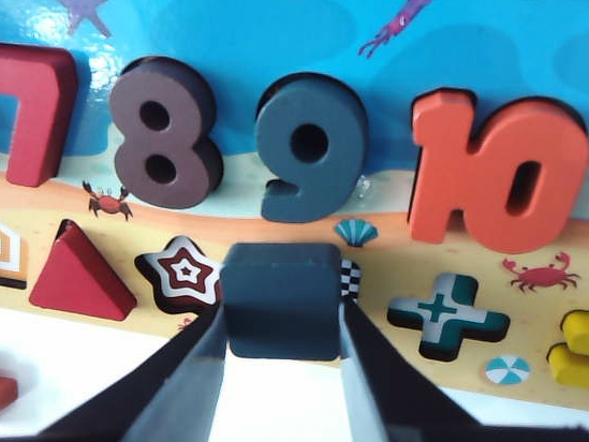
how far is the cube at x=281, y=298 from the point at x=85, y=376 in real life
The estimated distance from the cube at x=281, y=298 to the point at x=85, y=376 is 11.9 centimetres.
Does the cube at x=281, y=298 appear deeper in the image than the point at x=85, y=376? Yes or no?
No
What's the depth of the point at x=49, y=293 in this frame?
From where the picture was taken, the point at x=49, y=293 is about 16.9 centimetres away.
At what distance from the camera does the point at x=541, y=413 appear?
From the viewpoint of this photo, the point at x=541, y=413 is 16.6 centimetres away.
